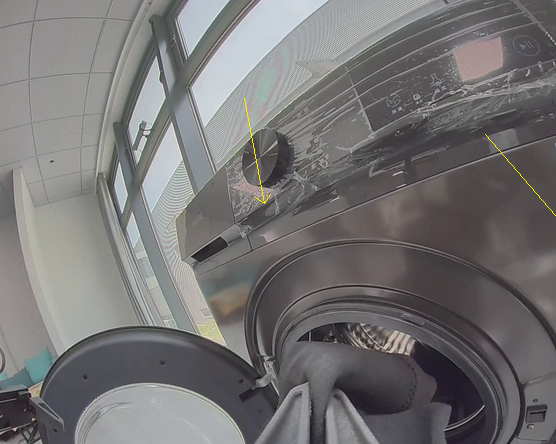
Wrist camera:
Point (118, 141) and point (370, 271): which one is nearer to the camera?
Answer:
point (370, 271)
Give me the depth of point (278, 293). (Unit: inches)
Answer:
11.1
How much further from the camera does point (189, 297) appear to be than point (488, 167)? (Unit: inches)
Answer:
79.6
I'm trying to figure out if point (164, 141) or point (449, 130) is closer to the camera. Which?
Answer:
point (449, 130)
